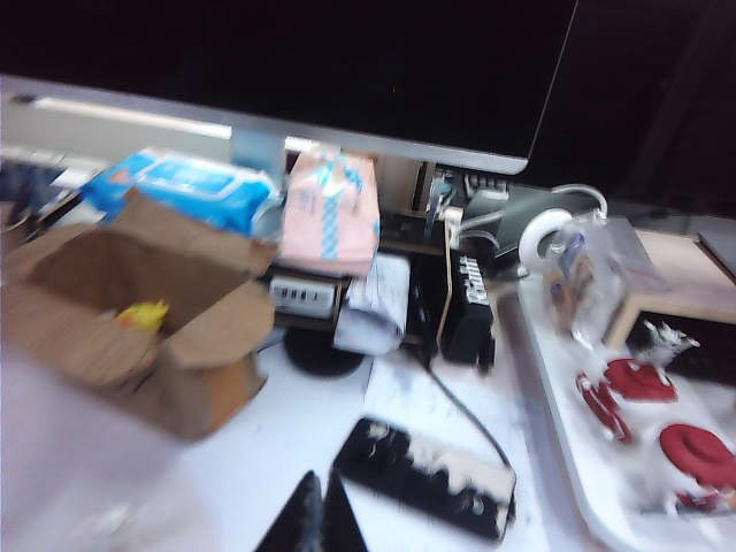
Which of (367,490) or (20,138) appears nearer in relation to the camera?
(367,490)

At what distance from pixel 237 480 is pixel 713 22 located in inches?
30.99

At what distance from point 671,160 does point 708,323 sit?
283 mm

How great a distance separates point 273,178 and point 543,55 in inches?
14.39

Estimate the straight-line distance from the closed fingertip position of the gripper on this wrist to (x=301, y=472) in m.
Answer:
0.444

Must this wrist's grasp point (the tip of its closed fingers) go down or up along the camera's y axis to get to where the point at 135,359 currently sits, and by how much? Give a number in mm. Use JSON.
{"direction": "down", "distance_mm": 30}

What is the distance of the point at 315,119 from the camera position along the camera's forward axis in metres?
0.575

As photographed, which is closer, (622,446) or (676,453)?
(676,453)

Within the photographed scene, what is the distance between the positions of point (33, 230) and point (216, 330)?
0.375 m

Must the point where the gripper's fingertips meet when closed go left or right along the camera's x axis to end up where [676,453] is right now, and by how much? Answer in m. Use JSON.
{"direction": "right", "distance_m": 0.254}

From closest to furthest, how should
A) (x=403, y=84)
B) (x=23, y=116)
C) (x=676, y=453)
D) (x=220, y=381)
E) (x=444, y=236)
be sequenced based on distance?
(x=676, y=453) < (x=220, y=381) < (x=403, y=84) < (x=444, y=236) < (x=23, y=116)

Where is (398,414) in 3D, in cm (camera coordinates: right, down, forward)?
(2.7, 15.8, 58.8)

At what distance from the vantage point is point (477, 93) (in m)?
0.548

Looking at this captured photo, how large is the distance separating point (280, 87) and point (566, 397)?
45.4 centimetres

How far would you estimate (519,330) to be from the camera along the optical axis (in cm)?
76.4

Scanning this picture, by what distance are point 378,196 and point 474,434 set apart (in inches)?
14.73

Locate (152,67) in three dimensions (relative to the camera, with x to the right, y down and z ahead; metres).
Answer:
(-0.236, -0.220, 0.558)

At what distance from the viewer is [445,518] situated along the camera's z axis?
1.548ft

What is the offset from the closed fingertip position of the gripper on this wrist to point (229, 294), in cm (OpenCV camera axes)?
(-12.3, -1.8, 38.1)

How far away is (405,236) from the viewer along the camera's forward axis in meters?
0.715

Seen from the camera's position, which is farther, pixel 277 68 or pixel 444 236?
pixel 444 236

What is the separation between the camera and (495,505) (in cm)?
48.5

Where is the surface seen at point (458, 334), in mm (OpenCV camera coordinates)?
(104, 74, 650)

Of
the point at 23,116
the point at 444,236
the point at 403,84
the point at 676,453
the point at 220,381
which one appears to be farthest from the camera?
the point at 23,116

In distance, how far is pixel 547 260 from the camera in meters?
0.677

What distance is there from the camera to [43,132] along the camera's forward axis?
799 millimetres

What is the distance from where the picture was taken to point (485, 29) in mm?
515
